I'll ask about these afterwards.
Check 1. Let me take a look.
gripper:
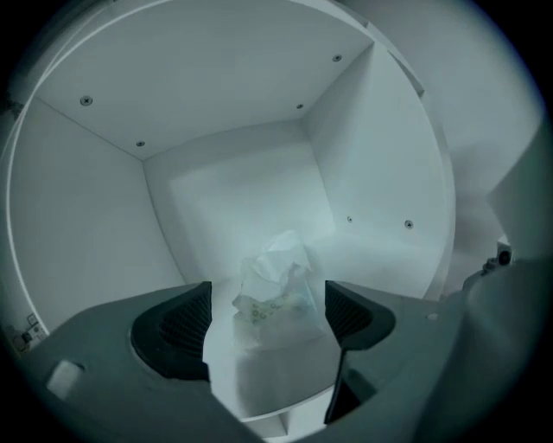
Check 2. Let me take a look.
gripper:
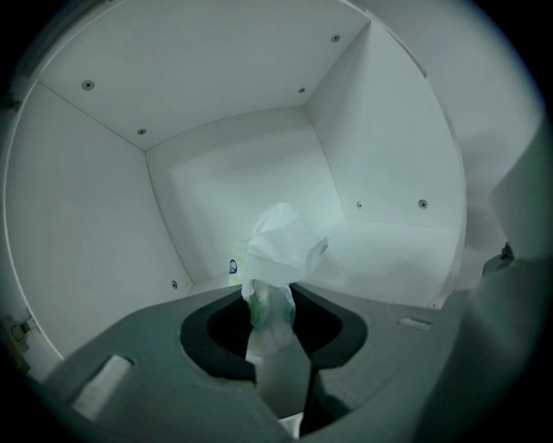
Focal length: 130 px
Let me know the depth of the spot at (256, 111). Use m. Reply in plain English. The camera is 0.239 metres from the spot at (256, 111).
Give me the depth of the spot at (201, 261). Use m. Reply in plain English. Somewhere near 0.240 metres.
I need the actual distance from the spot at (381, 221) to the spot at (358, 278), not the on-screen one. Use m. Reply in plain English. ~0.152 metres
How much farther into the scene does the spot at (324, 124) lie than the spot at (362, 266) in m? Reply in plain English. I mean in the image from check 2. 0.097 metres behind.
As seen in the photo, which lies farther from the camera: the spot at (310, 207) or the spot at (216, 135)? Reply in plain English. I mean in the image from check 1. The spot at (310, 207), I'd say.
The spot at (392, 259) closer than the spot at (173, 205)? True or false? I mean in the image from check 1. true
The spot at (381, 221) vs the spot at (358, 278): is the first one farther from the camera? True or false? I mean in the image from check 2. true
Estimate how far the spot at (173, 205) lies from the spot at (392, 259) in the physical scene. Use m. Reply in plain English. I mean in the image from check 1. approx 0.405 metres
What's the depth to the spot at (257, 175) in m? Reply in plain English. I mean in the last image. About 0.255 metres from the camera.
